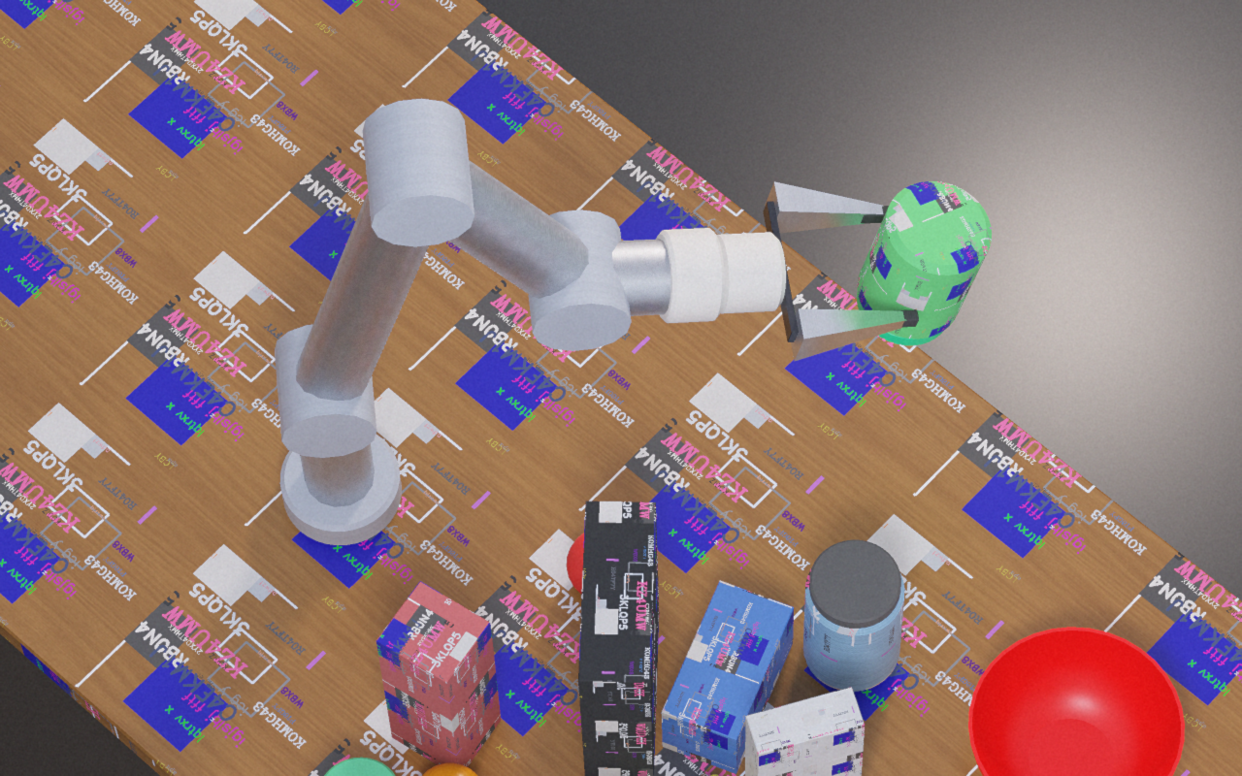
Guess how far the jar at (925, 258) is from the lens. Report lengths in meters. 3.7 m
For the spot at pixel (1235, 545) and the box at (727, 676), whose distance to the camera is larger? the spot at pixel (1235, 545)
What's the 3D distance the box at (727, 676) to the jar at (925, 258) in meters? 0.4 m
Find the distance between the spot at pixel (653, 187) and the camera. Report lengths in meters. 4.2 m
How far is the spot at pixel (874, 659) from where the picture was taken in meters? 3.9 m
If I'm looking through this camera, how far away is the spot at pixel (964, 524) in meters? 4.0 m
How far back from the lens is the spot at pixel (1152, 713) in meters? 3.9 m
